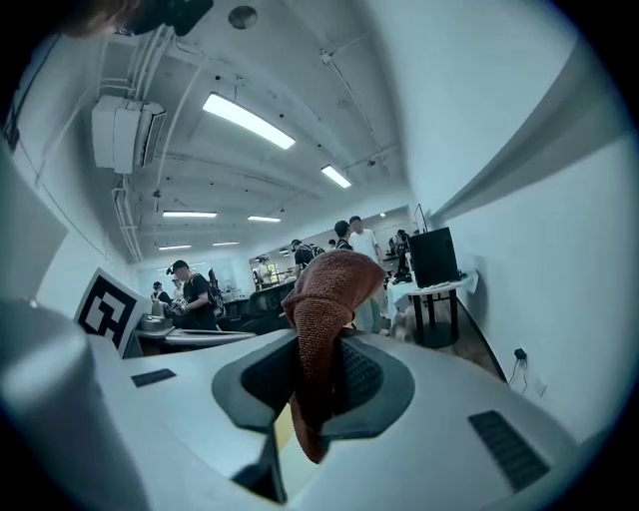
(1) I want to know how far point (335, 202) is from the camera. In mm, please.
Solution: about 4982 mm
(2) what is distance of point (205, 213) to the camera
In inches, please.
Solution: about 117.4 in
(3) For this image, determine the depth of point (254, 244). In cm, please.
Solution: about 522.3 cm
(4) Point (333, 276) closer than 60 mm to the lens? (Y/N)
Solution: N
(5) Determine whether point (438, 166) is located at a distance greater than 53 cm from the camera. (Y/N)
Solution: Y
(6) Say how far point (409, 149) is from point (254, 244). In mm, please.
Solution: about 5234 mm
